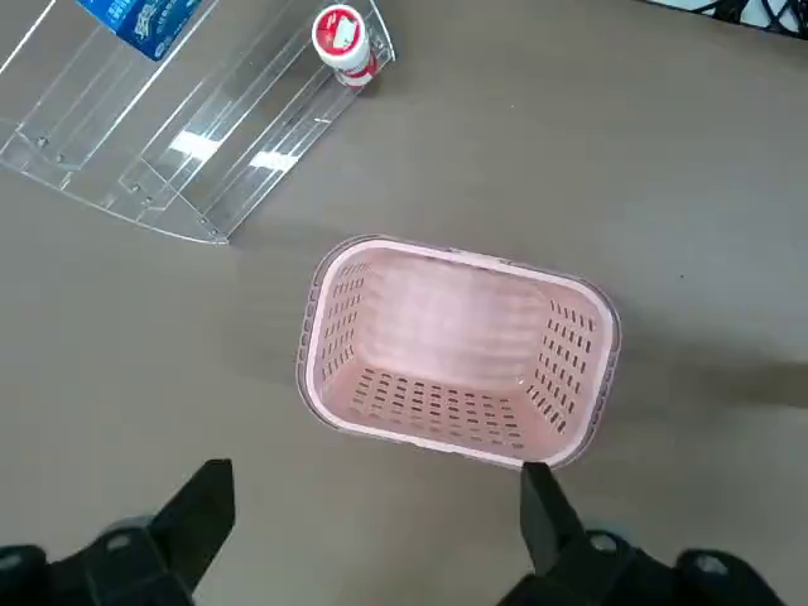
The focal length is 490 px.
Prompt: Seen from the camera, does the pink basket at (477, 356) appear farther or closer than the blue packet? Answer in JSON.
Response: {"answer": "farther"}

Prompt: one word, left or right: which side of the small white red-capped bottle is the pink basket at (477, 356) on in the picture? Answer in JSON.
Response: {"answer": "right"}

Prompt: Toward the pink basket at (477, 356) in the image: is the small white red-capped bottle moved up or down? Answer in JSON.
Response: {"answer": "down"}

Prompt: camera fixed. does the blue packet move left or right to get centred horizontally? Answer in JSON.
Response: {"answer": "right"}

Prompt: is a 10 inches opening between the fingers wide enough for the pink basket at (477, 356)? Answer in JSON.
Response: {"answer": true}

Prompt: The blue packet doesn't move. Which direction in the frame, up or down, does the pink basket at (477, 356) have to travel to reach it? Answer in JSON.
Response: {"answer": "up"}

